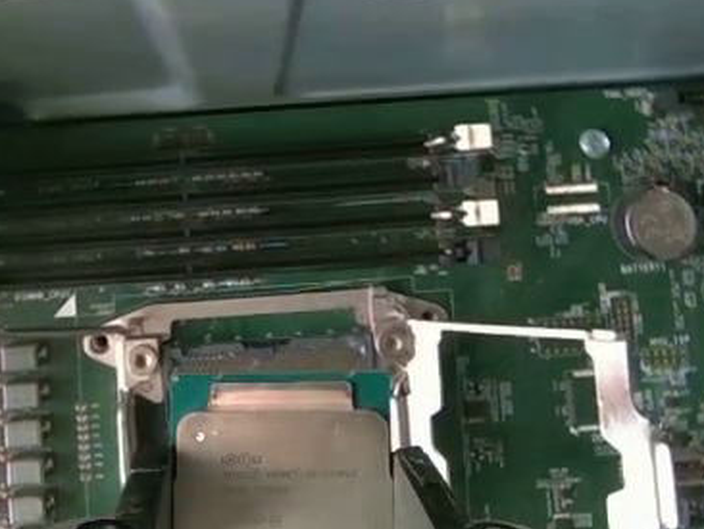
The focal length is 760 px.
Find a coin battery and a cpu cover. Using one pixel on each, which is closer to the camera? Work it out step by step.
Coin battery: pixel (662, 224), depth ~ 21.2 cm
Cpu cover: pixel (616, 401), depth ~ 16.3 cm
Comparison: 16.3 < 21.2
Answer: cpu cover
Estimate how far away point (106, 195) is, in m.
0.219
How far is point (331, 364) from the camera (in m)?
0.211
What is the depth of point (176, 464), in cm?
14.6
